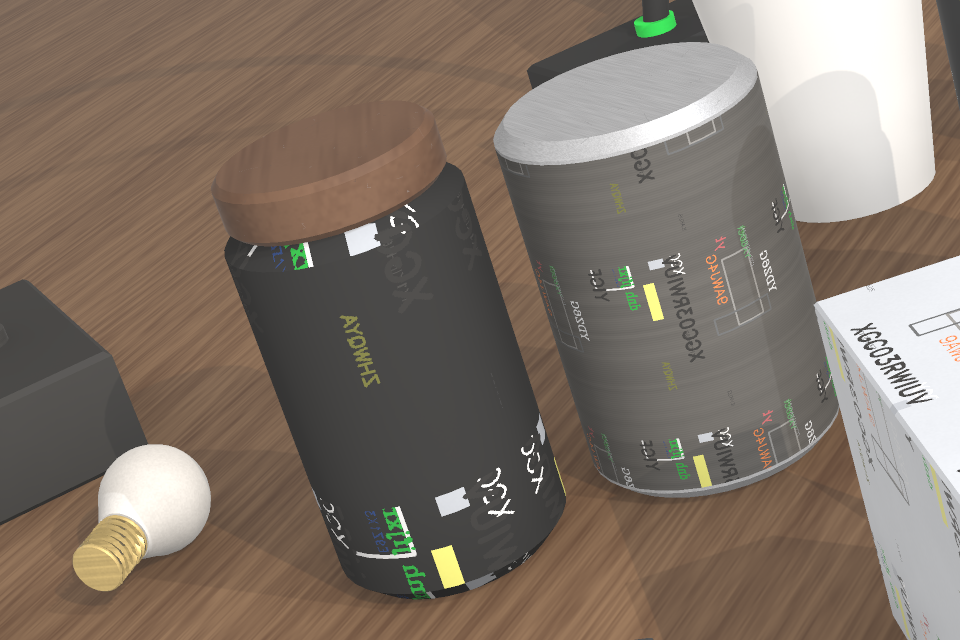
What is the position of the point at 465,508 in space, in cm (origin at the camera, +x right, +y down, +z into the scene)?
(-0.4, 5.0, 54.9)

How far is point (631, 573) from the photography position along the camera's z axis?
548mm

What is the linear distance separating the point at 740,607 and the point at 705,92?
0.13 meters

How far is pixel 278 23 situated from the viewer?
3.993 feet

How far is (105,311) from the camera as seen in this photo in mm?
854

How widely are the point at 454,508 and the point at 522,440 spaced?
27 millimetres

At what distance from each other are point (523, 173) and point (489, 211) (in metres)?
0.28

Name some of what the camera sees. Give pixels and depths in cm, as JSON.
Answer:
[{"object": "bulb", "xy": [143, 513], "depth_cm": 61.5}]

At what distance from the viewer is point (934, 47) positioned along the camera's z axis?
0.85m

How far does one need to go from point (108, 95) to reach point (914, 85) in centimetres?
60.3

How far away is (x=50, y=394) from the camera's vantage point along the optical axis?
0.69 m

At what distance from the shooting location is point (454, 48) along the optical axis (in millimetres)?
1057

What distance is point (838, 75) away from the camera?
685mm

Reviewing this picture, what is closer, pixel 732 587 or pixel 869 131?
pixel 732 587

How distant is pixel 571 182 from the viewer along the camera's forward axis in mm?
536

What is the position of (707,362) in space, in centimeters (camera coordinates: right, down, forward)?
(6.1, 1.1, 55.2)

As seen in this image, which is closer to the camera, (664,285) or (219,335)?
(664,285)
